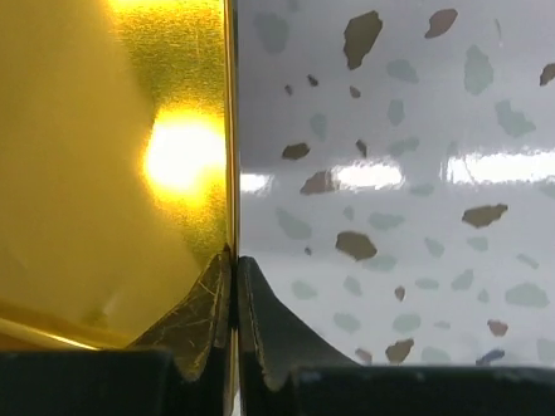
Question: Taking the spot at pixel (127, 287) as the reference, how far behind it is the spot at pixel (259, 49) in depth? (in centimetres) Digits only.
Answer: 3.9

Question: From the camera, how far is the spot at pixel (480, 314)? (in centimetres) Digits only.
Answer: 26.2

Question: How much is the distance from the spot at pixel (415, 267) to the spot at pixel (480, 314)? (in centimetres) Digits only.
Answer: 4.2

Question: Give an estimate of the distance between the spot at pixel (341, 260) and the spot at pixel (127, 287). (in centimetres) Digits only.
Answer: 12.0

